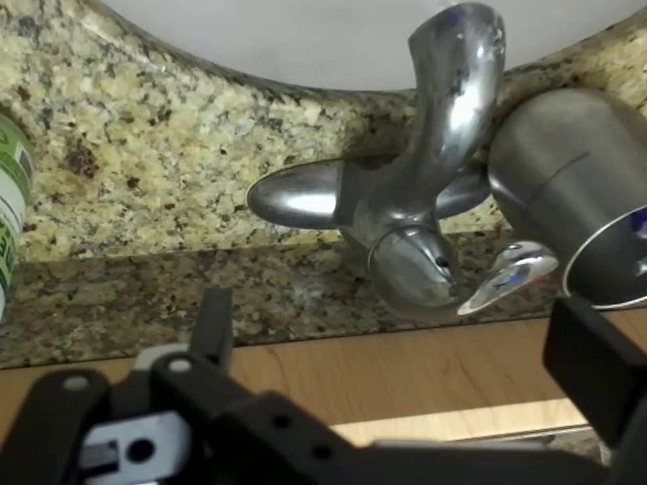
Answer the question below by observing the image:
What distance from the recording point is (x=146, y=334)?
1.101 ft

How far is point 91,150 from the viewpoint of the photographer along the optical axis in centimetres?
31.7

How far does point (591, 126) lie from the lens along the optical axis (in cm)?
30.7

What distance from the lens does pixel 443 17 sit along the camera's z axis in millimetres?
242

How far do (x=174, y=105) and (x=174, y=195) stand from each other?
6.3cm

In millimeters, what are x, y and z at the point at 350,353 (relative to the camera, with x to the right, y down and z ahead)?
(16, 65, 342)

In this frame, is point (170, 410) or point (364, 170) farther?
point (364, 170)

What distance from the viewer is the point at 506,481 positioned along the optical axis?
0.294 ft

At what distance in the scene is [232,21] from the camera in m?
0.30

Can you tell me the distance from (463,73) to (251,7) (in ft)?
0.40

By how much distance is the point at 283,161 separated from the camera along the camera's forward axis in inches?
13.77

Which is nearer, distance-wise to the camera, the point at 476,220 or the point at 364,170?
the point at 364,170

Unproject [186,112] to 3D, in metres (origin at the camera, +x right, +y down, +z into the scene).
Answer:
(-0.075, -0.071, 0.314)

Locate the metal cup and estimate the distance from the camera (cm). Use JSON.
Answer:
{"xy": [573, 166], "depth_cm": 29.8}

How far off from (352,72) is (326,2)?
1.68 inches

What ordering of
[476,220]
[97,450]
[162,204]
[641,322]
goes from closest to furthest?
[97,450] < [162,204] < [641,322] < [476,220]

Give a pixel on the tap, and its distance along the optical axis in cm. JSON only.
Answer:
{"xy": [406, 204], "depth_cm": 31.1}

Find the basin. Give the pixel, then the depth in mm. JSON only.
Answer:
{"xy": [255, 29], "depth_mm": 308}

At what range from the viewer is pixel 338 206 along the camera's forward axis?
35.4 centimetres

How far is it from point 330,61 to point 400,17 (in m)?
0.04
